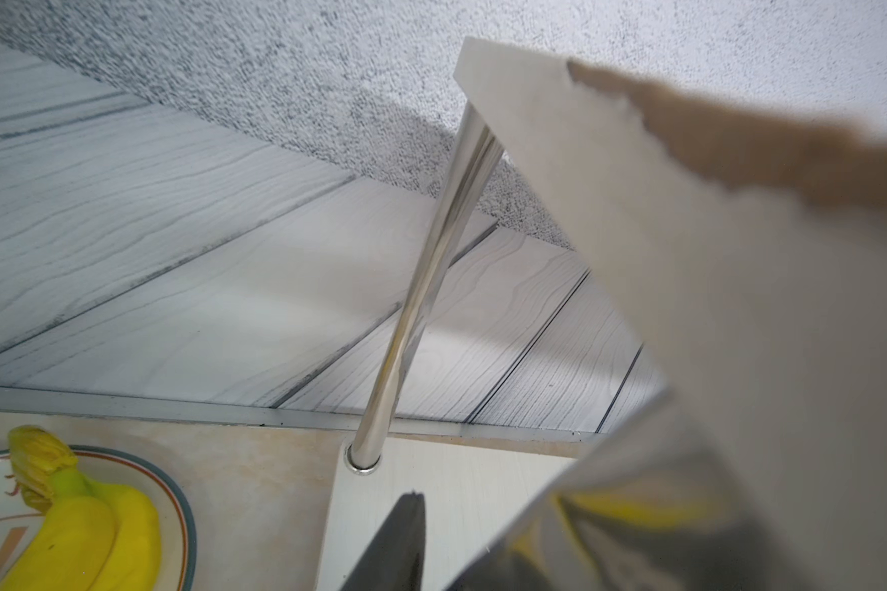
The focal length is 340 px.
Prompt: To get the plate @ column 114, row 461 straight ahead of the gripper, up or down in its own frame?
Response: It's down in the gripper's frame.

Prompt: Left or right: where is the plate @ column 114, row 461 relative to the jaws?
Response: My answer: left.

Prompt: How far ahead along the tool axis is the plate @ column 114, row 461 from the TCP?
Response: Approx. 111 mm.

